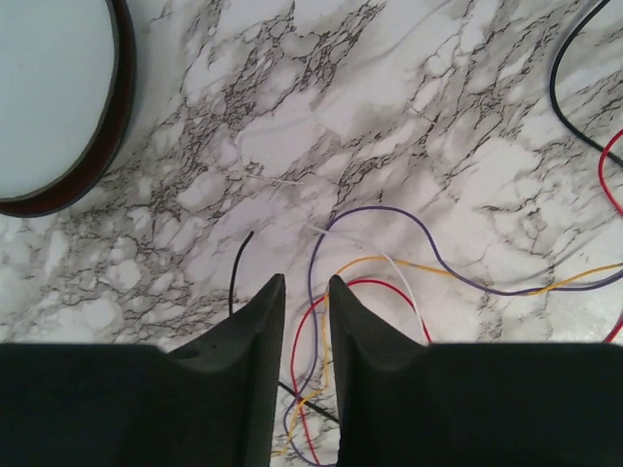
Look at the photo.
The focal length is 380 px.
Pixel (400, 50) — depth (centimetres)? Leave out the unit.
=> 22.3
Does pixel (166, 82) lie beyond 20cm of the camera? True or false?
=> True.
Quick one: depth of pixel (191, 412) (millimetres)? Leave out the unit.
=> 50
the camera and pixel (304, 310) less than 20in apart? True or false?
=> True.
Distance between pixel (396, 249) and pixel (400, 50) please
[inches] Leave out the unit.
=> 4.7
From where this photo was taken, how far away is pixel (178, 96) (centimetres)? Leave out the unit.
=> 26.6
